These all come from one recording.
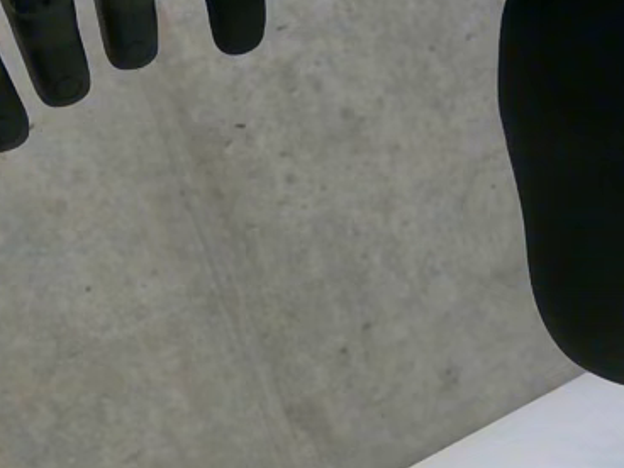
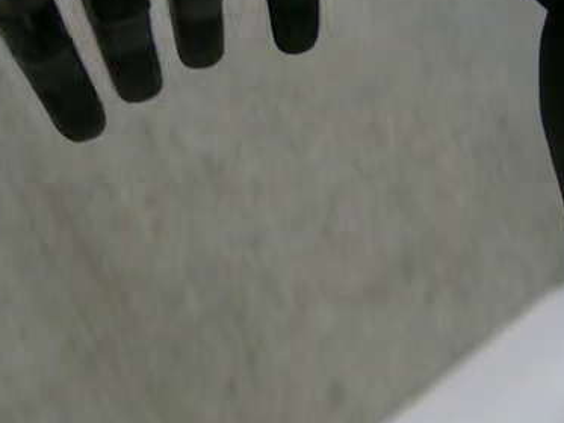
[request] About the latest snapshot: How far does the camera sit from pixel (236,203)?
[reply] 74 cm
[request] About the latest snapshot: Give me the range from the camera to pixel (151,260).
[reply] 68 cm
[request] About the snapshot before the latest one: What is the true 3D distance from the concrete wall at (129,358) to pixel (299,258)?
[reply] 21 cm
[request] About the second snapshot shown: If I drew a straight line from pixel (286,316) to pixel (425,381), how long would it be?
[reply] 22 cm
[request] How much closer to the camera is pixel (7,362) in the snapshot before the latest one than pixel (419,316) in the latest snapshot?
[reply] 20 cm
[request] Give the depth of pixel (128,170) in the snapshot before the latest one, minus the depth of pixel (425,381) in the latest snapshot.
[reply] -11 cm
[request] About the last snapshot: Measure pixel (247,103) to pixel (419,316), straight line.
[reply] 37 cm
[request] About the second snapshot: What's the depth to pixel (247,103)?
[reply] 78 cm
